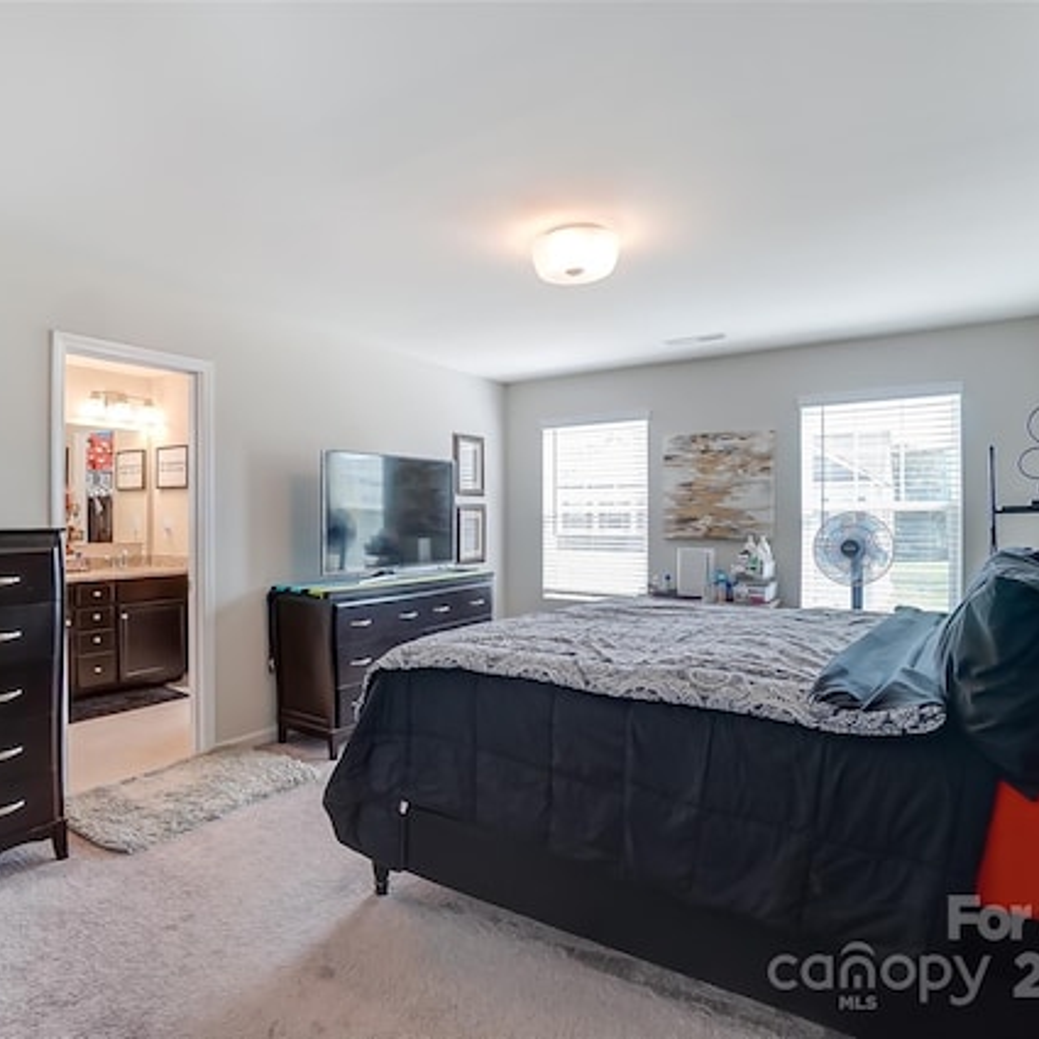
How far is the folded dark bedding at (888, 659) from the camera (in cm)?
182.4
